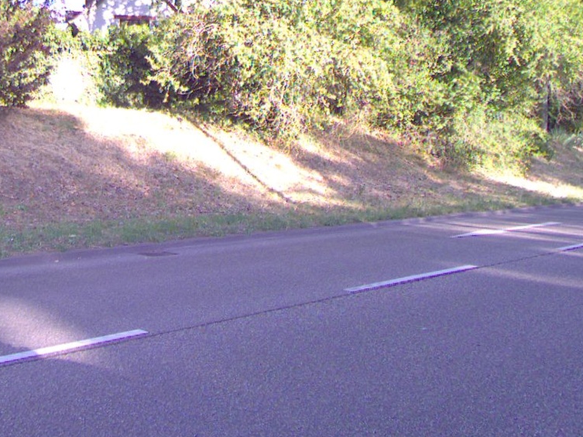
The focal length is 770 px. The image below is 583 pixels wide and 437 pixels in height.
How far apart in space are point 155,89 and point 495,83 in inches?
470

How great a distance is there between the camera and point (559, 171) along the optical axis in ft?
106

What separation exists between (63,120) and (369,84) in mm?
7484

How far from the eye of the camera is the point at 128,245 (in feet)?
36.5

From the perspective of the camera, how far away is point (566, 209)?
69.4 feet

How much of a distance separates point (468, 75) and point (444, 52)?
1.18 m

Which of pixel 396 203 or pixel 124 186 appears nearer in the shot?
pixel 124 186

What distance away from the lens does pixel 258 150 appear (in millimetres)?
20660

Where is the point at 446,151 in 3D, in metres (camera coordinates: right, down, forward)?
(4.96, -2.20, 27.33)

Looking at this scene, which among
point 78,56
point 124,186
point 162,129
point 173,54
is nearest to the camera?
point 124,186

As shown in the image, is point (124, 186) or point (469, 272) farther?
point (124, 186)

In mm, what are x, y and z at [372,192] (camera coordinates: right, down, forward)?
(1926, -663, 20121)

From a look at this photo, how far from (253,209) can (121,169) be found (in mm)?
2953

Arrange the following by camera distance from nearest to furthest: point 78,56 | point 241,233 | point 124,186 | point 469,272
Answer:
point 469,272, point 241,233, point 124,186, point 78,56

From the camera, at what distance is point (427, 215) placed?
18113mm

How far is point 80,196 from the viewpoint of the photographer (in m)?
13.9

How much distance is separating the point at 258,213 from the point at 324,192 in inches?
158

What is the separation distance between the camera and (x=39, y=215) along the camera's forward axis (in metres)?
12.4

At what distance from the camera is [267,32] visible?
19.3 m

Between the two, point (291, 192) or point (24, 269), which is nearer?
point (24, 269)

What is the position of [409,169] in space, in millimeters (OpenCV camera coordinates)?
(3416, -1463, 24618)

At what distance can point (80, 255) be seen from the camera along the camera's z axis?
10.3 m

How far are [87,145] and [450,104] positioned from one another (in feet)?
49.4
